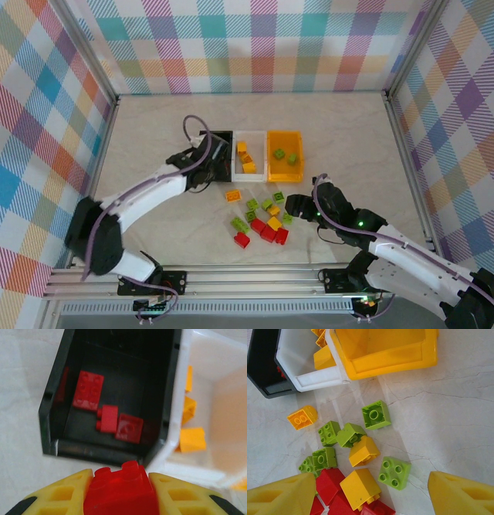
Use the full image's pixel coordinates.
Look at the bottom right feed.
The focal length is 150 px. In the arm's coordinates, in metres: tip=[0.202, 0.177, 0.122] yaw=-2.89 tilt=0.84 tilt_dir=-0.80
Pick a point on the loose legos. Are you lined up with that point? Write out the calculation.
Loose legos: at (363, 453)
Going straight down, the gripper lands at: (414, 469)
Offset right in the image ~ -0.057 m
Offset up in the image ~ 0.021 m
Image right, in the arm's axes = (cos(yaw), sin(yaw)) = (cos(-2.89), sin(-2.89)) = (-0.969, -0.249)
Image up, in the arm's axes = (-sin(yaw), cos(yaw)) = (0.249, -0.969)
Move = offset right * image right + offset up * image up = -0.057 * (-0.969, -0.249) + 0.021 * (0.249, -0.969) = (0.060, -0.006) m
Target = tip + move = (0.202, 0.177) + (0.060, -0.006) = (0.262, 0.171) m
Distance to move = sqrt(0.060**2 + (-0.006)**2) = 0.060 m
Lined up (within 0.02 m)? 0.060 >= 0.02, so no
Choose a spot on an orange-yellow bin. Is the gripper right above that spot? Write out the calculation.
Orange-yellow bin: at (393, 362)
Going straight down, the gripper lands at: (414, 469)
Offset right in the image ~ -0.004 m
Offset up in the image ~ 0.127 m
Image right, in the arm's axes = (cos(yaw), sin(yaw)) = (cos(-2.89), sin(-2.89)) = (-0.969, -0.249)
Image up, in the arm's axes = (-sin(yaw), cos(yaw)) = (0.249, -0.969)
Move = offset right * image right + offset up * image up = -0.004 * (-0.969, -0.249) + 0.127 * (0.249, -0.969) = (0.035, -0.122) m
Target = tip + move = (0.202, 0.177) + (0.035, -0.122) = (0.237, 0.055) m
Distance to move = sqrt(0.035**2 + (-0.122)**2) = 0.127 m
Lined up (within 0.02 m)? 0.127 >= 0.02, so no
